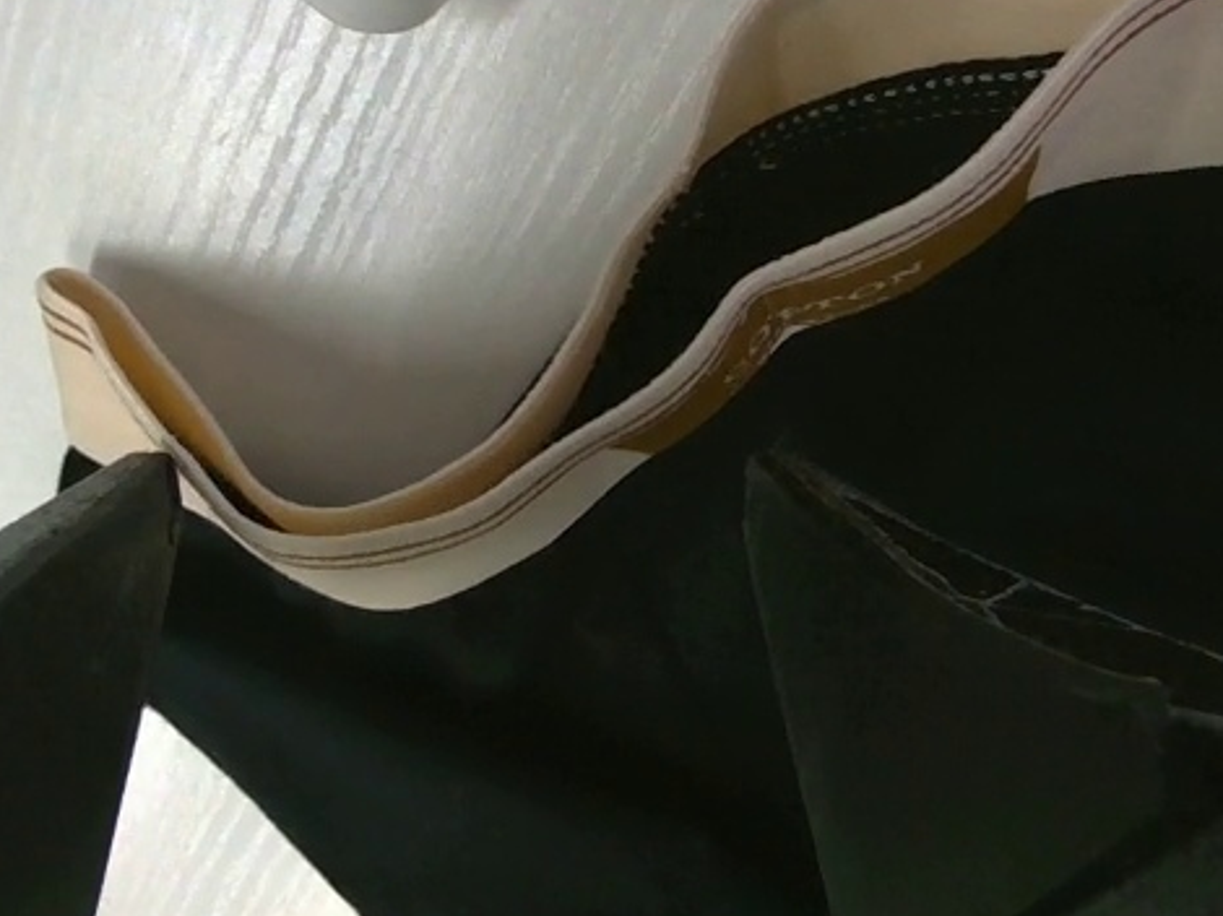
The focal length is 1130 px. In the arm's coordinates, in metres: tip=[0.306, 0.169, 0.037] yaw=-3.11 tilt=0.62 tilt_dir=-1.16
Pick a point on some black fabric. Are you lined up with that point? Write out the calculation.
Black fabric: pixel (873, 703)
Spot straight below the gripper: (463, 456)
Offset right in the picture ≈ 0.050 m
Offset up in the picture ≈ -0.001 m
Picture right, in the arm's axes = (cos(yaw), sin(yaw)) = (cos(-3.11), sin(-3.11)) = (-1.000, -0.032)
Picture up, in the arm's axes = (-sin(yaw), cos(yaw)) = (0.032, -1.000)
Move = offset right · picture right + offset up · picture up = 0.050 · (-1.000, -0.032) + (-0.001) · (0.032, -1.000) = (-0.050, -0.001) m
New position = tip + move = (0.306, 0.169) + (-0.050, -0.001) = (0.256, 0.168) m
Distance to move = √((-0.050)² + (-0.001)²) = 0.050 m
Lined up (within 0.02 m)? 0.050 ≥ 0.02, so no
